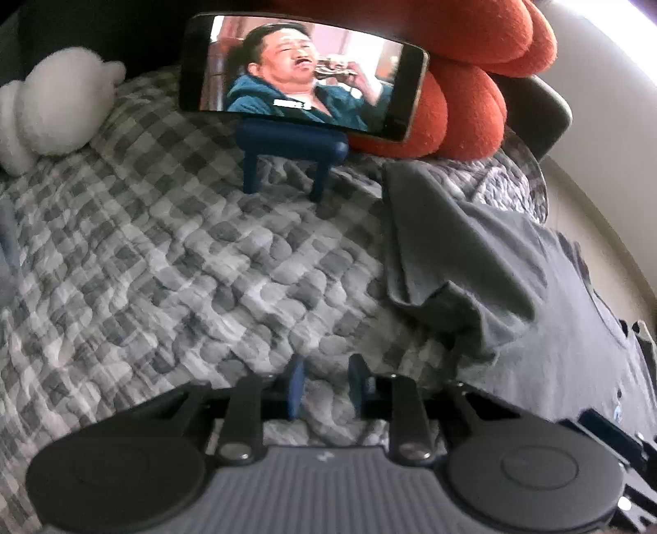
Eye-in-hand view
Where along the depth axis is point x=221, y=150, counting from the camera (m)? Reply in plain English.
The camera sees point x=221, y=150 at a depth of 0.229 m.
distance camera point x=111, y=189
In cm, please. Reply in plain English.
Relative to the camera, point x=111, y=189 sits at a depth of 20.0 cm.
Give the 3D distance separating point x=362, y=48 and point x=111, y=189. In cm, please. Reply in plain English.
Going straight from point x=362, y=48 to point x=111, y=189 covers 22.2 cm.
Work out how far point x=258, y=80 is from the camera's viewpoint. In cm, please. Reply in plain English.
Point x=258, y=80 appears at a camera distance of 16.8 cm.
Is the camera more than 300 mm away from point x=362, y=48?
No.
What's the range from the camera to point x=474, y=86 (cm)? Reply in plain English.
From the viewpoint of this photo, point x=474, y=86 is 25.5 cm away.
